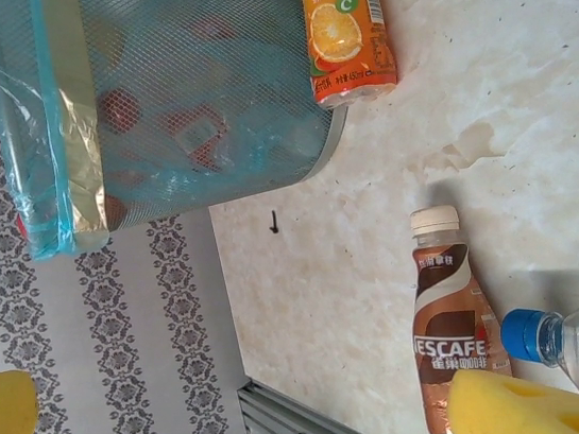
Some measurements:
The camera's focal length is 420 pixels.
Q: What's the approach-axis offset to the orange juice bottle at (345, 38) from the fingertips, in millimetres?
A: About 266 mm
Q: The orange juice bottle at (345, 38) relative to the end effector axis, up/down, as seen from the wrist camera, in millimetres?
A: Up: 69 mm
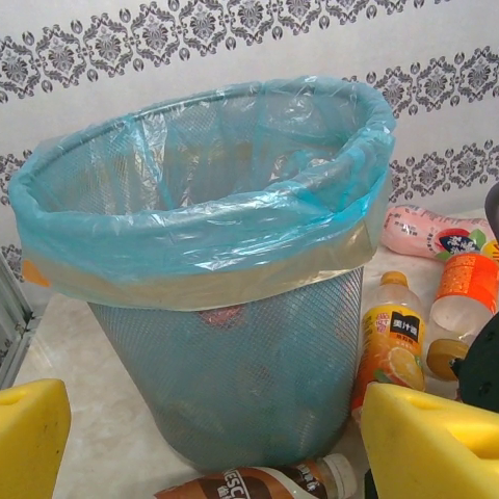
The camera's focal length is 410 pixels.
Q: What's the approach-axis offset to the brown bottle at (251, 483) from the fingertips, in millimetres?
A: About 131 mm
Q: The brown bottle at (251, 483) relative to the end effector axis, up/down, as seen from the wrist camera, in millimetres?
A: Down: 220 mm
